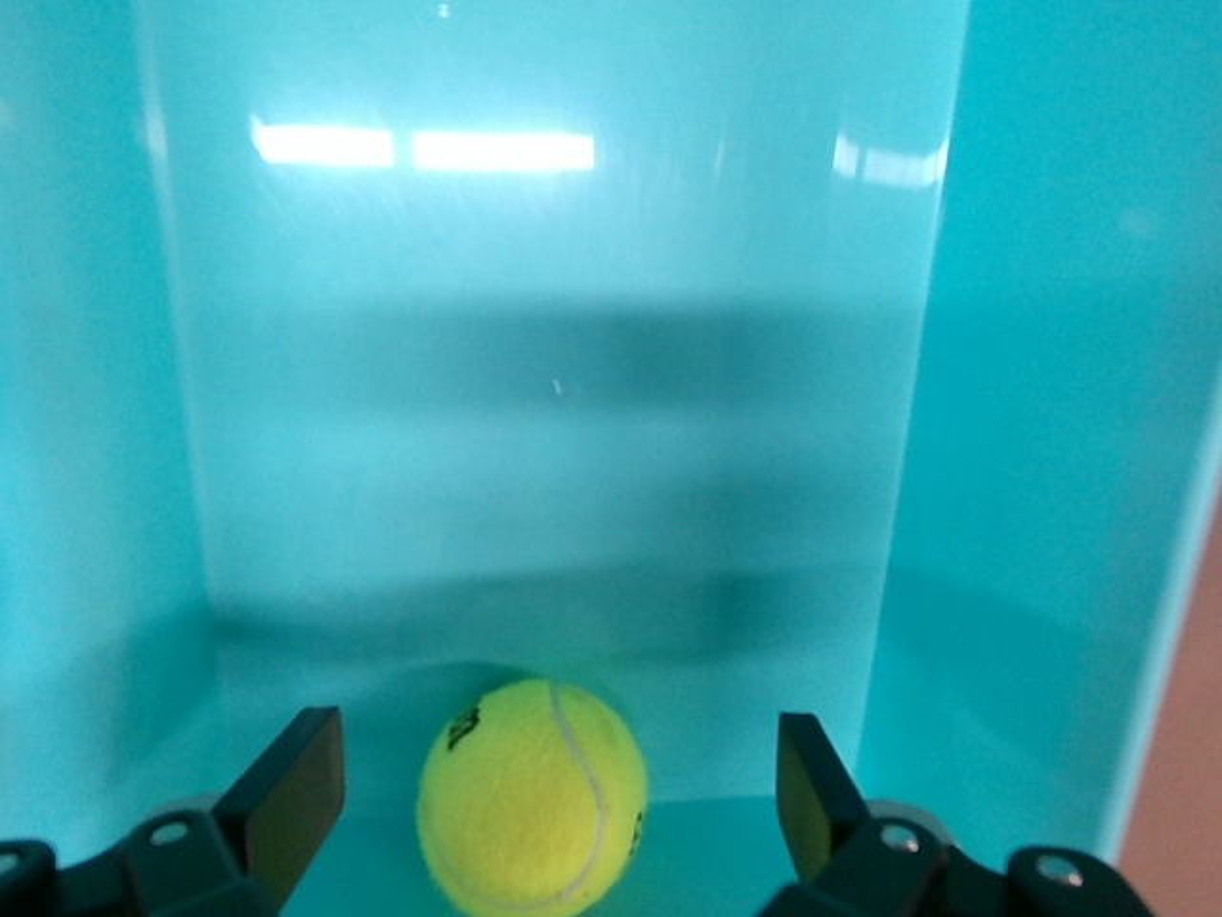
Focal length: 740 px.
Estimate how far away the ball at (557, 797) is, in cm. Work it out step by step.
Real size ≈ 6.4 cm
Edges: (419, 797), (646, 797)
Apparent size = 646 - 419 = 227 px
Depth = focal length · real size / apparent size = 740 · 6.4 / 227 = 20.9 cm
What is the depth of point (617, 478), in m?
0.225
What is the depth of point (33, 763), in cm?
15.7
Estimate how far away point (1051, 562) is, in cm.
17.8
